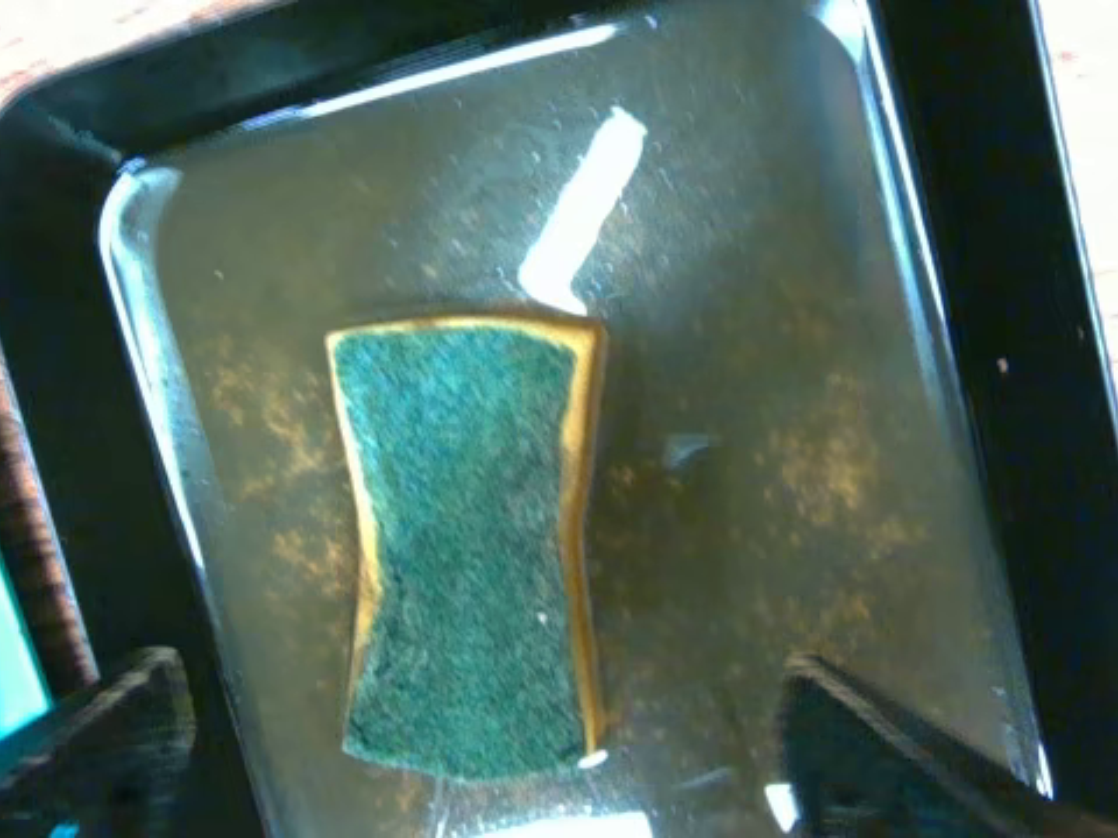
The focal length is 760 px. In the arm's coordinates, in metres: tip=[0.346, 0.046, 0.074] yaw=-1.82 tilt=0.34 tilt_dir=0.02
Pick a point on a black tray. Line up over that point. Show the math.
Black tray: pixel (136, 105)
Going straight down, the gripper lands at: (505, 563)
Offset right in the image ≈ -0.076 m
Offset up in the image ≈ 0.091 m
Image right, in the arm's axes = (cos(yaw), sin(yaw)) = (cos(-1.82), sin(-1.82)) = (-0.247, -0.969)
Image up, in the arm's axes = (-sin(yaw), cos(yaw)) = (0.969, -0.247)
Move = offset right * image right + offset up * image up = -0.076 * (-0.247, -0.969) + 0.091 * (0.969, -0.247) = (0.107, 0.051) m
Goal = tip + move = (0.346, 0.046) + (0.107, 0.051) = (0.453, 0.097) m
Distance to move = sqrt(0.107^2 + 0.051^2) = 0.119 m
Already lined up (within 0.02 m)? 0.119 >= 0.02, so no
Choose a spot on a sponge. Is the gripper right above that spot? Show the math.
Sponge: pixel (466, 392)
Going straight down, the gripper lands at: (505, 563)
Offset right in the image ≈ -0.008 m
Offset up in the image ≈ 0.034 m
Image right, in the arm's axes = (cos(yaw), sin(yaw)) = (cos(-1.82), sin(-1.82)) = (-0.247, -0.969)
Image up, in the arm's axes = (-sin(yaw), cos(yaw)) = (0.969, -0.247)
Move = offset right * image right + offset up * image up = -0.008 * (-0.247, -0.969) + 0.034 * (0.969, -0.247) = (0.035, -0.001) m
Goal = tip + move = (0.346, 0.046) + (0.035, -0.001) = (0.381, 0.045) m
Distance to move = sqrt(0.035^2 + (-0.001)^2) = 0.035 m
Lined up (within 0.02 m)? 0.035 >= 0.02, so no
